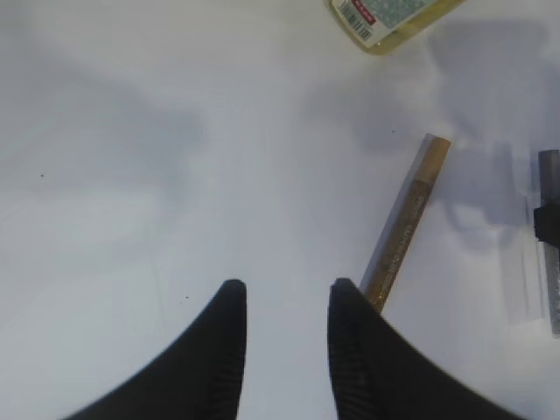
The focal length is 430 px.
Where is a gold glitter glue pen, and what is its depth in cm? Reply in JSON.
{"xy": [395, 247], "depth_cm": 28.6}
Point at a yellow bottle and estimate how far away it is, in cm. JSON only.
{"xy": [380, 25], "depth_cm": 24.6}
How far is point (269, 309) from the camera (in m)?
0.284
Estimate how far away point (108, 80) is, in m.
0.261
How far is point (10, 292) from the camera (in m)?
0.258
